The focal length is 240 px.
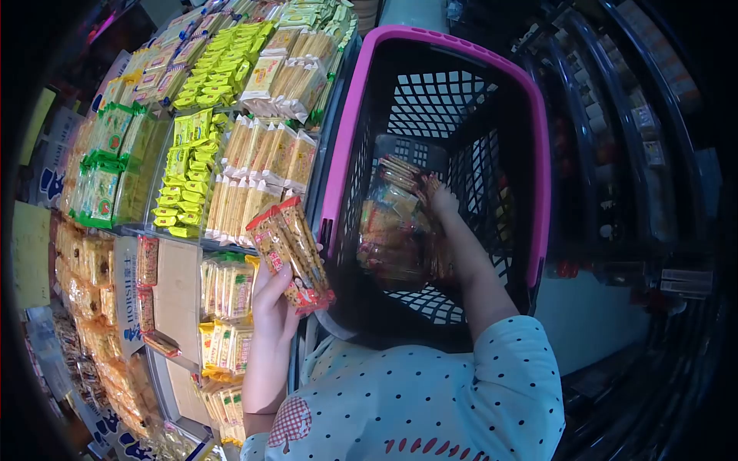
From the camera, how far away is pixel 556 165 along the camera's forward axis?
65.3 cm

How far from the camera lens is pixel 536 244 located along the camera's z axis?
1.126 ft

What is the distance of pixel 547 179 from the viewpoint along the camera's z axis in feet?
1.103

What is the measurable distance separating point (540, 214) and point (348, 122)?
35.1 centimetres

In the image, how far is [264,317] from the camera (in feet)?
0.722

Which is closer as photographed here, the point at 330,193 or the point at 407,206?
the point at 330,193

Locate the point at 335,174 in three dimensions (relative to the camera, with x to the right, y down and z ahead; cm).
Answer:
(-5.3, -8.7, 30.7)

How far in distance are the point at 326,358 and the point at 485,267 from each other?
297 millimetres

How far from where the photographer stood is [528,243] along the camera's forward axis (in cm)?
36.7

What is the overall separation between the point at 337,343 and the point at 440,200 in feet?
1.296

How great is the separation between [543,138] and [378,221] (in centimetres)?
45.0

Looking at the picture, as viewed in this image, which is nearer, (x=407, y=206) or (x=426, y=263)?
(x=426, y=263)

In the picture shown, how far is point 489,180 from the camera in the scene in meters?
1.071

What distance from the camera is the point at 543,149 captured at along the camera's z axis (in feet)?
1.114

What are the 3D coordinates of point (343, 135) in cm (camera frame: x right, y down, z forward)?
(-4.4, -14.7, 31.0)

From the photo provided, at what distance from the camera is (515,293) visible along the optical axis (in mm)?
376

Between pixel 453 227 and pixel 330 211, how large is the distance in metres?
0.268

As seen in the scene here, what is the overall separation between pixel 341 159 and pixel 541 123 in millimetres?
392

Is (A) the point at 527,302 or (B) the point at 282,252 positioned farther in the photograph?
(A) the point at 527,302

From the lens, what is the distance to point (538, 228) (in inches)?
13.52

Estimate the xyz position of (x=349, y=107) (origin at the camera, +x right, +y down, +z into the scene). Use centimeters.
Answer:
(-3.6, -19.4, 30.8)

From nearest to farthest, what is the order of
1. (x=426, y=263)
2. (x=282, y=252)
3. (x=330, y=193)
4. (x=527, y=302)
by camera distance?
(x=282, y=252), (x=330, y=193), (x=527, y=302), (x=426, y=263)

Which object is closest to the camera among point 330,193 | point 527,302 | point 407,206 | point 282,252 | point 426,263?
point 282,252
